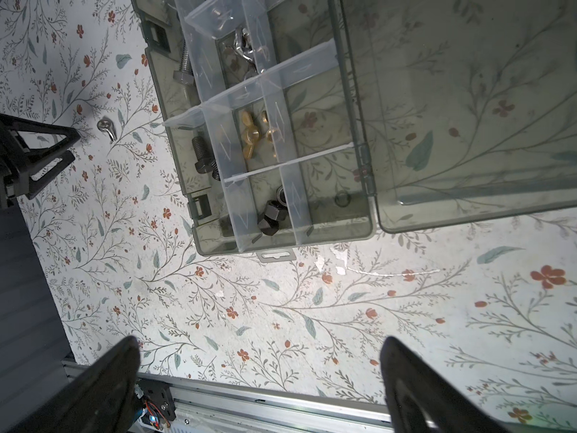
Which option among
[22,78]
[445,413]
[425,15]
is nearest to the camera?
[445,413]

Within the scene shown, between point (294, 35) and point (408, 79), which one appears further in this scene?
point (294, 35)

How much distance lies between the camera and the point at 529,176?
0.214m

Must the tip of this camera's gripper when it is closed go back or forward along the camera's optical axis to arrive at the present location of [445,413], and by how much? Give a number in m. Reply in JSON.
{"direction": "back", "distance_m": 0.021}

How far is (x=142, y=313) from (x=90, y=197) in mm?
220

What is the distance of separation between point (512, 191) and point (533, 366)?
0.484 ft

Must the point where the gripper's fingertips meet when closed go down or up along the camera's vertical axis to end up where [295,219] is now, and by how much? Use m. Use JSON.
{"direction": "up", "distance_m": 0.046}

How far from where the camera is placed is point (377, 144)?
0.792 ft

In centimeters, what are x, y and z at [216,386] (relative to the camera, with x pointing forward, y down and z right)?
(39.4, 26.1, -12.0)

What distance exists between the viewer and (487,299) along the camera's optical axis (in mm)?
243

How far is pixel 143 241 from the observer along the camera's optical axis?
380mm

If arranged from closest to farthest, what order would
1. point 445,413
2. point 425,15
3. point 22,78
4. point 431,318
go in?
point 445,413
point 425,15
point 431,318
point 22,78

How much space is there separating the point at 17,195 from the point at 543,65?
51.7cm

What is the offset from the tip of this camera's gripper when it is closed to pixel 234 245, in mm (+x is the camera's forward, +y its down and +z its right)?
(194, -16, -55)

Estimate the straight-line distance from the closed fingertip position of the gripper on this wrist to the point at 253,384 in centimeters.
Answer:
33.0

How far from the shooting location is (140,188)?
35.7 centimetres

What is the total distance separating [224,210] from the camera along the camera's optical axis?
0.315m

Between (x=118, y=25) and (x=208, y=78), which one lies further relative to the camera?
(x=118, y=25)

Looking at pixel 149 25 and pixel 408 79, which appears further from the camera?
pixel 149 25

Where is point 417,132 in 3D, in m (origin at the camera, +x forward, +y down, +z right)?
(0.230, -0.070, 0.112)

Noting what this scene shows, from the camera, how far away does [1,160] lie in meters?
0.223

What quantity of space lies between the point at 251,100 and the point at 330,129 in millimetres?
92

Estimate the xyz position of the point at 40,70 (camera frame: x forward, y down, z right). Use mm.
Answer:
(378, -244, -441)

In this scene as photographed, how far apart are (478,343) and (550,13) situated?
252 mm

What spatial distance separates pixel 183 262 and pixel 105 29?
1.102ft

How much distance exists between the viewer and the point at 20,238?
54.3cm

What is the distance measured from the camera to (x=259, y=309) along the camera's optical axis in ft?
1.086
